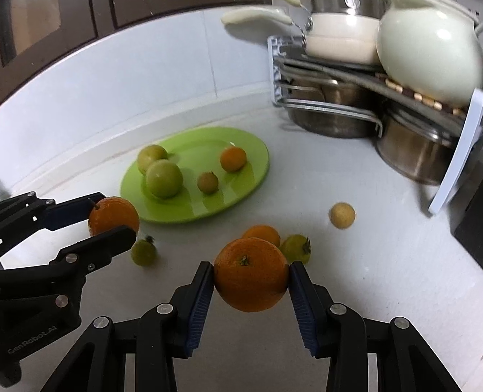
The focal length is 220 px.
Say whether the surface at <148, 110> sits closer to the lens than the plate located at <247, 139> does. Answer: Nope.
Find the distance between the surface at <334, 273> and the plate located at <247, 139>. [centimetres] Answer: ~24.0 centimetres.
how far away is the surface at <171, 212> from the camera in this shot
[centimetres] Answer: ~24.9 centimetres.
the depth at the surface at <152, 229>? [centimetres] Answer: ~25.4 centimetres.
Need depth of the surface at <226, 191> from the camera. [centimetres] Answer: ~26.9 centimetres.
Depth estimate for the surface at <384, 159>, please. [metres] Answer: ~0.297 metres.
